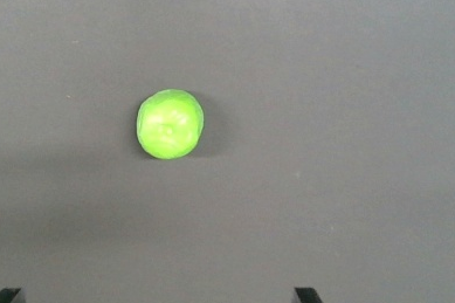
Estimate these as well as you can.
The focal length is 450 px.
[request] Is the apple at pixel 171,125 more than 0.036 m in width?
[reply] yes
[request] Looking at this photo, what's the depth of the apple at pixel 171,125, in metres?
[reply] 0.472 m
